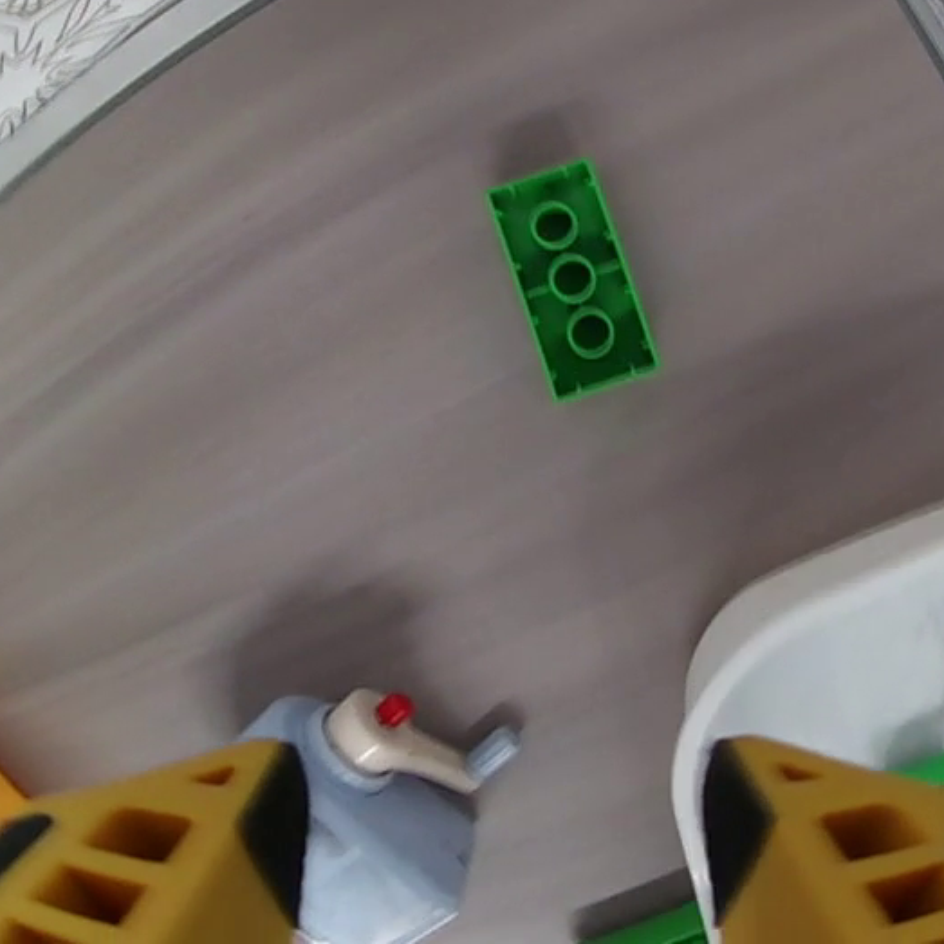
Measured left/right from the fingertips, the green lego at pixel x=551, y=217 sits 0.008 meters to the right.
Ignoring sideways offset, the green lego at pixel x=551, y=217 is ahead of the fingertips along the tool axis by 0.157 meters.
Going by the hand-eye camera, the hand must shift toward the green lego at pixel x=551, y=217 up.
